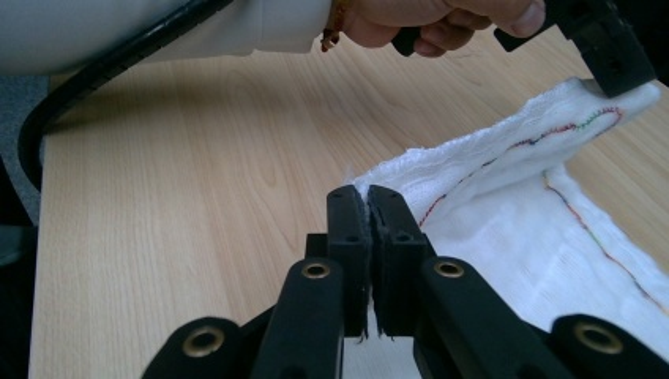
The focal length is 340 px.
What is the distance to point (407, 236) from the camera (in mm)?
78

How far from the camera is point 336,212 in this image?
0.09 m

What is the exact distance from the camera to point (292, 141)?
0.816 feet

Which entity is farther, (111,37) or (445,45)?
(445,45)

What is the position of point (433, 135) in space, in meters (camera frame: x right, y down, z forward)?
(0.080, -0.044, 0.278)

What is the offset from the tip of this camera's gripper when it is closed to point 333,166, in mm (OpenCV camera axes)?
(-9, -22, 128)

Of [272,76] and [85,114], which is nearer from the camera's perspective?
[85,114]

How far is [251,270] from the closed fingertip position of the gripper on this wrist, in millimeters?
98

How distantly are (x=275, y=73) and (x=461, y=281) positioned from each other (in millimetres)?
268

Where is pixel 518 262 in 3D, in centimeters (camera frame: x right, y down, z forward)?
(11.5, 4.6, 21.3)

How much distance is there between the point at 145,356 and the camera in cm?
15.4

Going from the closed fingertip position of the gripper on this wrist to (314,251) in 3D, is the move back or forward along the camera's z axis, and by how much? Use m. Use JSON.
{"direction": "back", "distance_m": 0.026}

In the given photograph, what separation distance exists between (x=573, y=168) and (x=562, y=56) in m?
0.20

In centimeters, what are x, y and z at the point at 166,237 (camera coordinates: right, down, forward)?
(-9.3, 2.7, 18.9)

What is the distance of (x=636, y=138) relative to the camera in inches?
12.70

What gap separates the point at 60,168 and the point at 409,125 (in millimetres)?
241

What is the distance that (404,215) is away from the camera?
3.46 inches

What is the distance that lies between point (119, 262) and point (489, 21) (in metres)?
0.24

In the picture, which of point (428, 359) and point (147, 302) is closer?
point (428, 359)

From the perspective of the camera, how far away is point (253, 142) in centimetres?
24.2

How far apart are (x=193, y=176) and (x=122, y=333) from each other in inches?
3.78

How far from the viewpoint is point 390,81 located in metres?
0.31

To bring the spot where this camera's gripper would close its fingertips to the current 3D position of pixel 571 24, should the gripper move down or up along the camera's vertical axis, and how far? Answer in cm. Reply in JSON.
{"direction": "up", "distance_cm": 8.7}

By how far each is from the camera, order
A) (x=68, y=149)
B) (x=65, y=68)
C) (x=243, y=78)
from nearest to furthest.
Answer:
(x=65, y=68) → (x=68, y=149) → (x=243, y=78)

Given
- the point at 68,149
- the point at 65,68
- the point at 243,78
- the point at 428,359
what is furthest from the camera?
the point at 243,78

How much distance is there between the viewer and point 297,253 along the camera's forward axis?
0.641 feet

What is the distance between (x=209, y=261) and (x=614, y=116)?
251 mm
